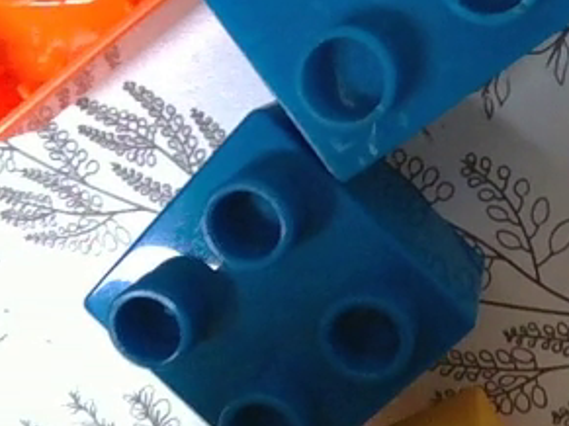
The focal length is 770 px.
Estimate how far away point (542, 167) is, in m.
0.091
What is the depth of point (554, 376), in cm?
9.8
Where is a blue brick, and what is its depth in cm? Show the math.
Location: (288, 296)
Opposite edges: (190, 405), (400, 178)
Span in pixels = sqrt((400 - 190)^2 + (405 - 178)^2) = 309 px
True span ≈ 3.4 cm
Distance from the camera = focal length * true span / span in pixels = 770 * 3.4 / 309 = 8.5 cm
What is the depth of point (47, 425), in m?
0.112
